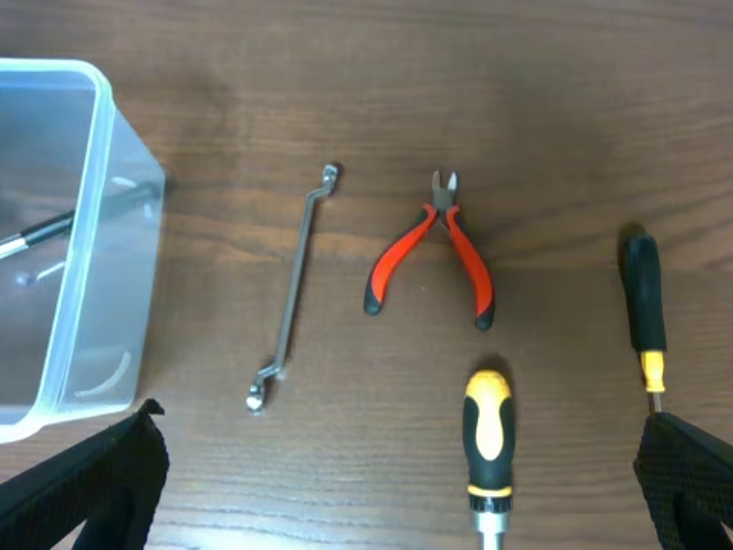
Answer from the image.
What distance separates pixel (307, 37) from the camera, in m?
0.375 meters
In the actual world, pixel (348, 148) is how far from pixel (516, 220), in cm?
12.6 centimeters
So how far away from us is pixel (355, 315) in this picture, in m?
0.318 meters
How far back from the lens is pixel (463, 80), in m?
0.359 meters
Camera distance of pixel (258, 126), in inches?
14.1 inches
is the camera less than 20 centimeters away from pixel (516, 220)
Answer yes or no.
no
